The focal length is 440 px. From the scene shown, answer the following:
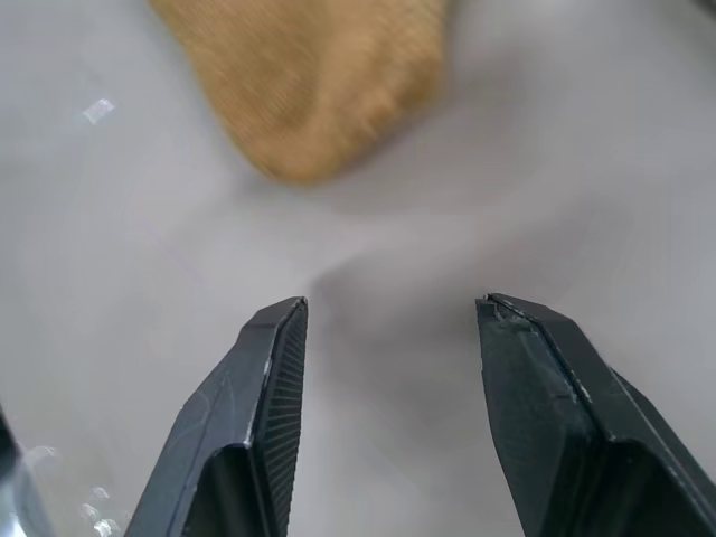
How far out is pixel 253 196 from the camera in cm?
12.0

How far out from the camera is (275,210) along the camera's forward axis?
0.389 feet

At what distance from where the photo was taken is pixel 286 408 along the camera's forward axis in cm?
7.4

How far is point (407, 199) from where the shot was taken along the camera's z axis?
111 millimetres

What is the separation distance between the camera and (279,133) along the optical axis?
0.370ft

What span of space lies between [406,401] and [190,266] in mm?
71

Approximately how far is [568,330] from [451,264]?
4.0 centimetres

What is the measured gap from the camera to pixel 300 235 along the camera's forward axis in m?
0.117

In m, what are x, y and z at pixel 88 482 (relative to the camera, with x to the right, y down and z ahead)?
(-0.075, 0.061, 0.124)

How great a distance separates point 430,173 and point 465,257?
0.022m

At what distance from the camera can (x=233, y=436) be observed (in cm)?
6.0

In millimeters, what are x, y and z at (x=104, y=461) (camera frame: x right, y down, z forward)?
(-71, 55, 124)

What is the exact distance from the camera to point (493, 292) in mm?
104

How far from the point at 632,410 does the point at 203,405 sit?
0.062 m
